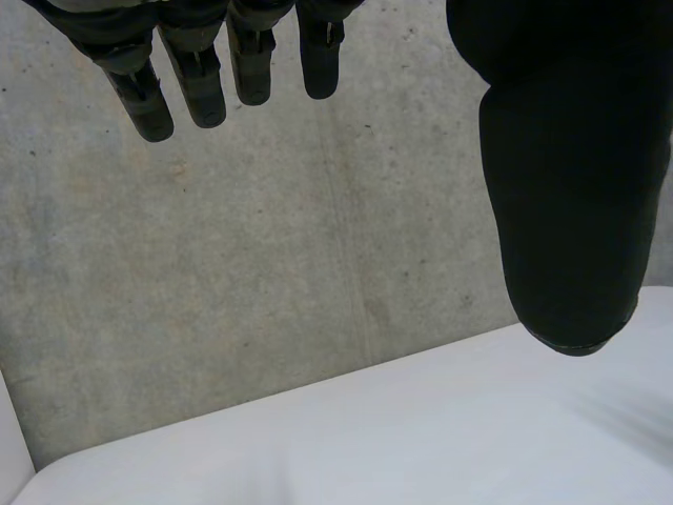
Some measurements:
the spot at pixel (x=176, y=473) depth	21.5 inches
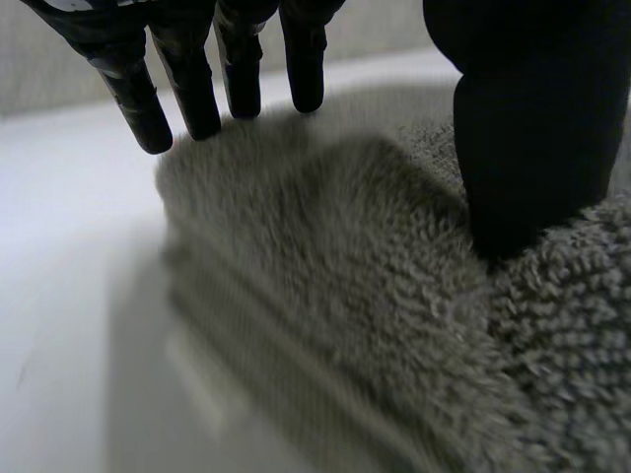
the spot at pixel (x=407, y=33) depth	28.4 inches
